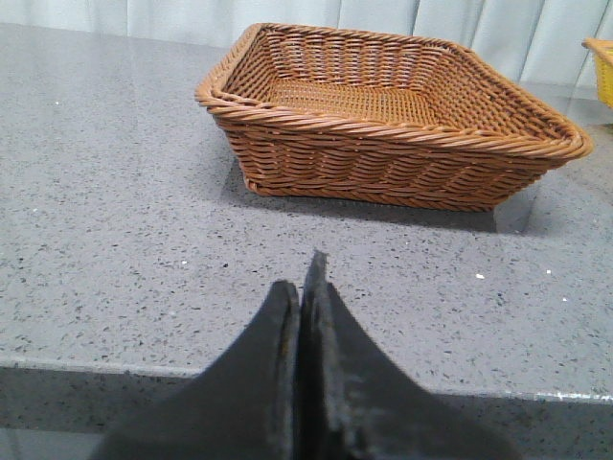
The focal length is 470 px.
Question: Point (184, 124) closer than 0.2 meters to the lens? Return a boolean.
Answer: False

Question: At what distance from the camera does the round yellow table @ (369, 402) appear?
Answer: I can't see the round yellow table here.

